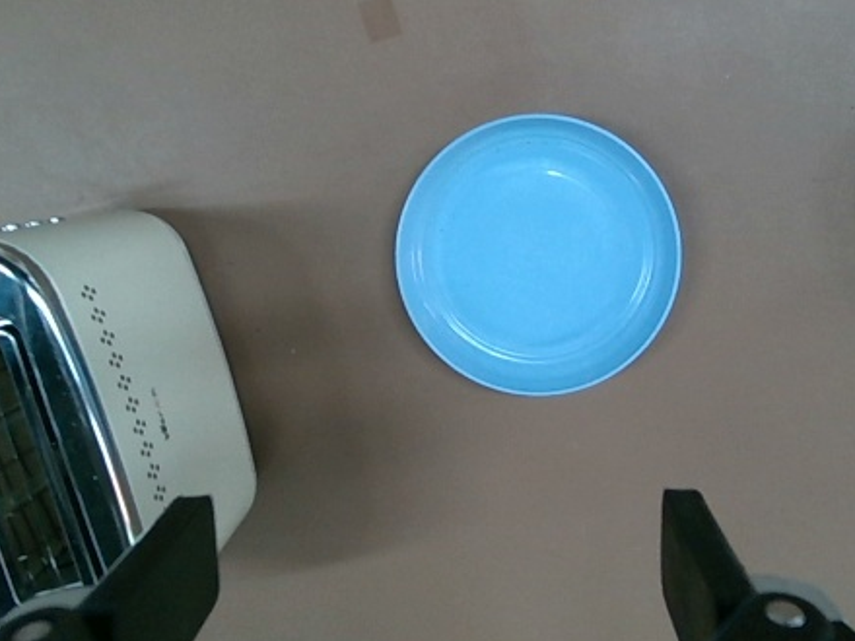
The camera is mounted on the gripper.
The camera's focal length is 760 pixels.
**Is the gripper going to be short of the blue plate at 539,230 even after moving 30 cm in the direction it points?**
Yep

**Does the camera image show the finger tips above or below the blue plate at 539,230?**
The finger tips appear below the blue plate at 539,230 in the camera image.

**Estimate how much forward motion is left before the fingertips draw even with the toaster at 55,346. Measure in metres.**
The toaster at 55,346: 0.210 m.

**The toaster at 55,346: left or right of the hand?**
Confirmed: left.

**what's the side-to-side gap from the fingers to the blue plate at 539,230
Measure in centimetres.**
Probably 4.3 cm right.

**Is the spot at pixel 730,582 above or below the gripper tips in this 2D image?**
In the 2D image, the spot at pixel 730,582 is below the gripper tips.

